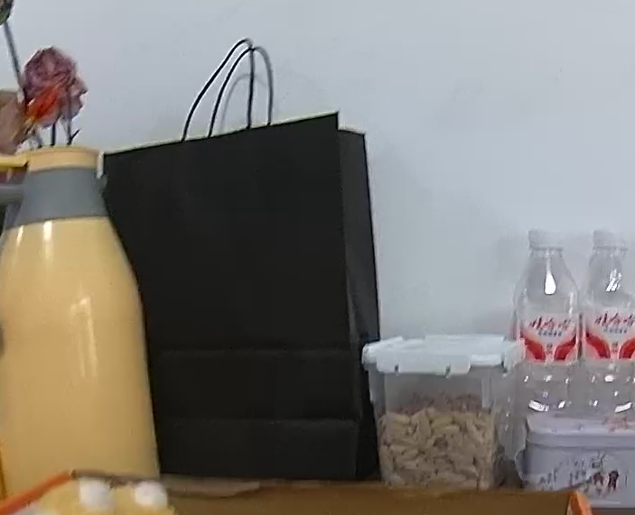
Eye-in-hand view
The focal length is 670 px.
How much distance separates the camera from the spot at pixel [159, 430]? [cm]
61.9 centimetres.
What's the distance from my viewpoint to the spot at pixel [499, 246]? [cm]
64.1 centimetres.
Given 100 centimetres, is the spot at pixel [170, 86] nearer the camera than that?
Yep.
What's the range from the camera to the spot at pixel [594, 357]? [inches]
22.2 inches.
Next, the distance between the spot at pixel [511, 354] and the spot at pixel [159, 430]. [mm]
335 millimetres.
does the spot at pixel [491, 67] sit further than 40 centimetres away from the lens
Yep.
